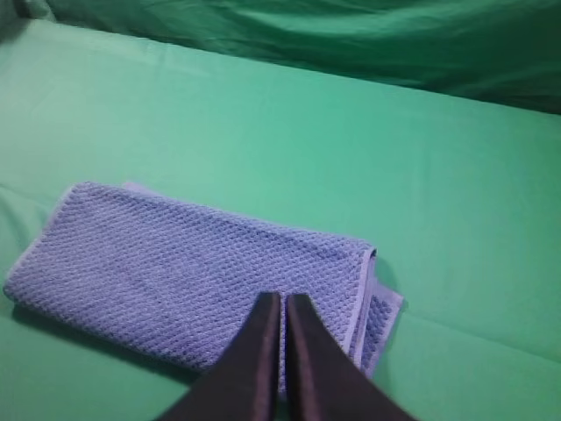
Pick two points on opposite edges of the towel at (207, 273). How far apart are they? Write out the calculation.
True size ≈ 18.1 cm
Edges: (185, 366), (222, 211)
Size in pixels = √((222 - 185)² + (366 - 211)²) = 159 px
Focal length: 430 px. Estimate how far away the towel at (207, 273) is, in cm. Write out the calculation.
Depth = focal length × true size / size in pixels = 430 × 18.1 / 159 = 48.9 cm
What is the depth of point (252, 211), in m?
0.566
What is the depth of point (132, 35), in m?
0.844
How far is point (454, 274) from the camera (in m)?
0.490
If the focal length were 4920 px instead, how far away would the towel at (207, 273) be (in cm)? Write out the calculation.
Depth = focal length × true size / size in pixels = 4920 × 18.1 / 159 = 560.1 cm
